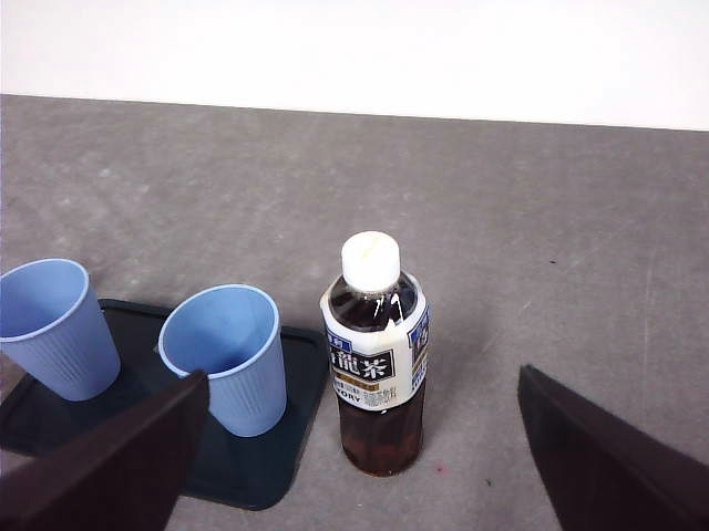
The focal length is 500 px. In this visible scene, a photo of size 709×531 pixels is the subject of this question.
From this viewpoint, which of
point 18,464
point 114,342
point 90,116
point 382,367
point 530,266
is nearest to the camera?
point 382,367

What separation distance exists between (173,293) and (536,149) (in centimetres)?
49.0

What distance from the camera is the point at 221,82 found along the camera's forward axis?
764mm

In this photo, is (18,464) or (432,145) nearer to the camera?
(18,464)

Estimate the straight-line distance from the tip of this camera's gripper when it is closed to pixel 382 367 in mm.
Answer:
159

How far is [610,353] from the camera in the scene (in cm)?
44.4

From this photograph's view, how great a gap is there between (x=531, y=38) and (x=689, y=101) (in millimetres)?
228

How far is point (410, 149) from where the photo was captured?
2.242 ft

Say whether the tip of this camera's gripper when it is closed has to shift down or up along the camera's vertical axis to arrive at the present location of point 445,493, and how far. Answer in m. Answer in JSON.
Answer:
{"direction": "down", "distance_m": 0.139}

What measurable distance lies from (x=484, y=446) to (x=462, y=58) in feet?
1.666

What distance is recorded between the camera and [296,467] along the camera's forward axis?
15.13 inches

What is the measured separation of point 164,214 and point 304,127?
0.801 feet

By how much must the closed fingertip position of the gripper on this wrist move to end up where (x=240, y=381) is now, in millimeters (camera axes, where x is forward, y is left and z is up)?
(211, 83, -49)

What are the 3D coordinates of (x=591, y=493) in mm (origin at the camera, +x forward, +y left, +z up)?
(90, -41, -42)

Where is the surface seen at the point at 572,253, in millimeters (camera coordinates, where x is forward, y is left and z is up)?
(531, -221, 11)

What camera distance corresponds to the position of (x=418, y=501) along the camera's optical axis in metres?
0.364

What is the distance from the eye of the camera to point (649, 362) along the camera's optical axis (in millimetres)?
436

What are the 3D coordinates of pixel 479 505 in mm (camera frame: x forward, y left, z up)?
(360, -83, -174)

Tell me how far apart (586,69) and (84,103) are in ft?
2.480

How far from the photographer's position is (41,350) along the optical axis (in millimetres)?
365

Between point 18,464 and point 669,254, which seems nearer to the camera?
point 18,464

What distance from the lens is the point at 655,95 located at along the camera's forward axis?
661 mm

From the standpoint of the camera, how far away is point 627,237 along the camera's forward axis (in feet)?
1.786

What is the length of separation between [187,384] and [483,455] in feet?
1.076

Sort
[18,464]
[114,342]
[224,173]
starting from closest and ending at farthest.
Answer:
[18,464]
[114,342]
[224,173]

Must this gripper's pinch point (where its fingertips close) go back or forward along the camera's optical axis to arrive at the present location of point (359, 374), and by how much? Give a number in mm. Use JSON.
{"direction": "forward", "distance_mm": 163}

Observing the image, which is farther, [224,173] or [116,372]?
[224,173]
